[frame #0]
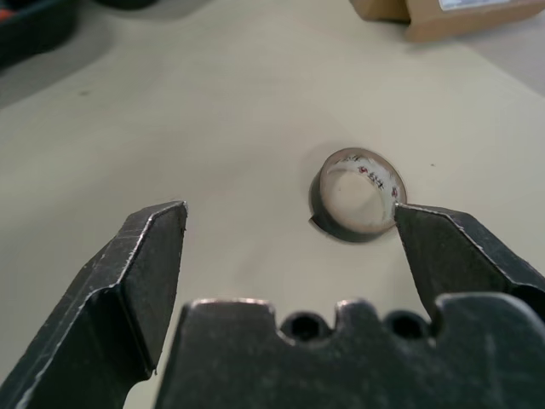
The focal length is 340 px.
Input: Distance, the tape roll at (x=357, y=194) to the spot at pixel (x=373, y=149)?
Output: About 46mm
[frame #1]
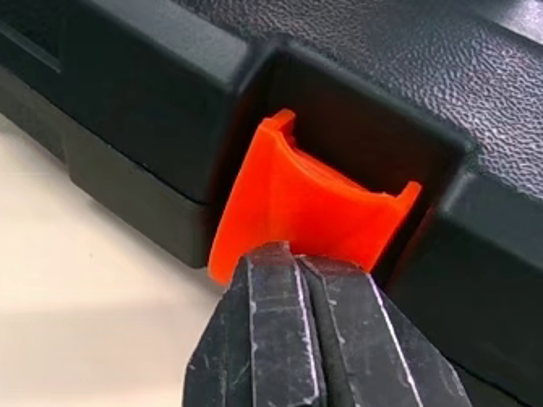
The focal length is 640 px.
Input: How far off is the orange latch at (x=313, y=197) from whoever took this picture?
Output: About 105mm
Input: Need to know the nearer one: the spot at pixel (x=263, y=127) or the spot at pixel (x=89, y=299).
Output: The spot at pixel (x=263, y=127)
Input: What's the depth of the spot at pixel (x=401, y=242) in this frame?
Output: About 110mm
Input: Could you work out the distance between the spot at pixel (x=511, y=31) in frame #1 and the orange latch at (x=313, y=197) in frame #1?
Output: About 70mm
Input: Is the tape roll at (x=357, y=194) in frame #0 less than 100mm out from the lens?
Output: No
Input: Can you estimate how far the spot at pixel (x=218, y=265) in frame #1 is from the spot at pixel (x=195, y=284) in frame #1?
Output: About 30mm
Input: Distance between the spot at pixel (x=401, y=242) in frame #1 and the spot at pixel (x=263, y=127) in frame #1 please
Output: About 32mm
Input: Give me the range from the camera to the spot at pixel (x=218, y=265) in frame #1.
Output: About 136mm
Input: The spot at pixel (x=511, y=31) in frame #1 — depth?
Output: About 144mm
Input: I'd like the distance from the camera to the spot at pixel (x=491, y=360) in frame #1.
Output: About 114mm
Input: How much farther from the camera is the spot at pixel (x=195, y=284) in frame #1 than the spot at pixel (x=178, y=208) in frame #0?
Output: 68mm
